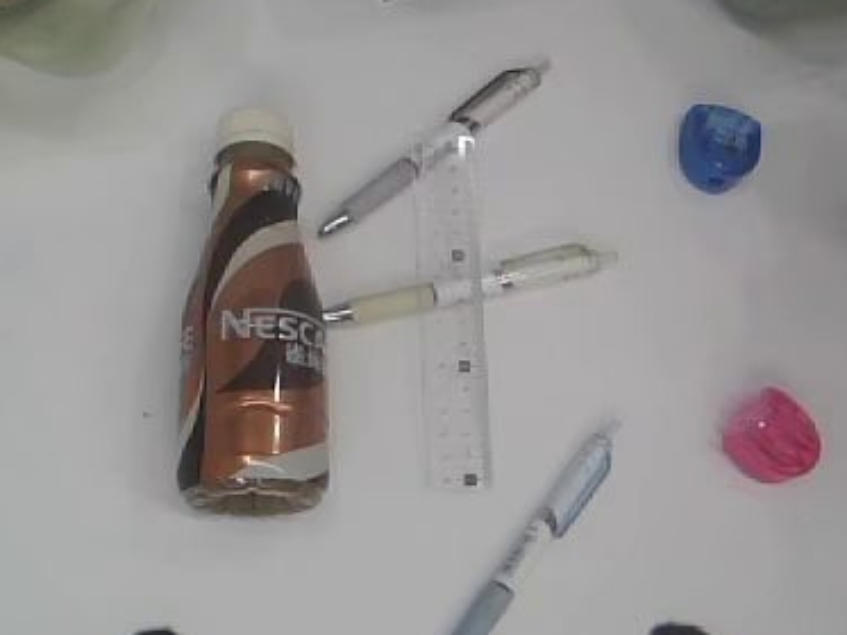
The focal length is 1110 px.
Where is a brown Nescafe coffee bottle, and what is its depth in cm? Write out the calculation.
Pixel: (253, 336)
Opposite edges: (253, 109), (253, 513)
Span in pixels = 513 - 109 = 404 px
Physical span ≈ 16.4 cm
Distance = focal length · physical span / span in pixels = 1110 · 16.4 / 404 = 45.1 cm
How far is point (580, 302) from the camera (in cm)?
51.2
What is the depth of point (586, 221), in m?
0.52
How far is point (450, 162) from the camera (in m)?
0.51
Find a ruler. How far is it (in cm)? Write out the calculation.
Pixel: (450, 252)
Opposite edges: (443, 131), (461, 488)
Span in pixels = √((461 - 443)² + (488 - 131)²) = 357 px
Physical span ≈ 16.4 cm
Distance = focal length · physical span / span in pixels = 1110 · 16.4 / 357 = 51.0 cm
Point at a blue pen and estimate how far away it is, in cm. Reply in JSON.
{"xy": [586, 472], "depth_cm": 48.3}
